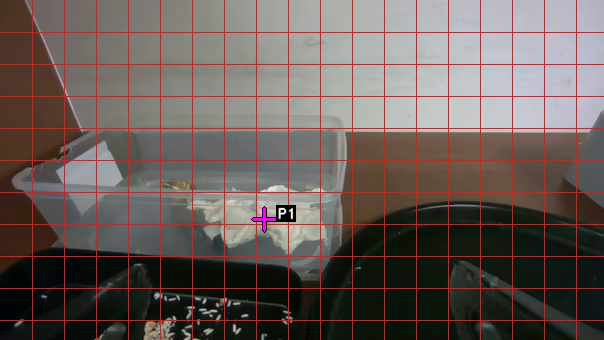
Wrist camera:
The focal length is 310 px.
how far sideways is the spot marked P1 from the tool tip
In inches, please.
Looks like 1.7 inches left.
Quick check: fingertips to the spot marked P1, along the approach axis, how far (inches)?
Looks like 8.4 inches.
